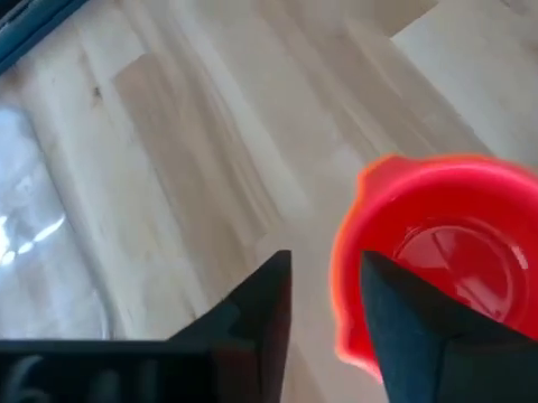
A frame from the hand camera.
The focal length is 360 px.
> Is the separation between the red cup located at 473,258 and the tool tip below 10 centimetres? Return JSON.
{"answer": true}
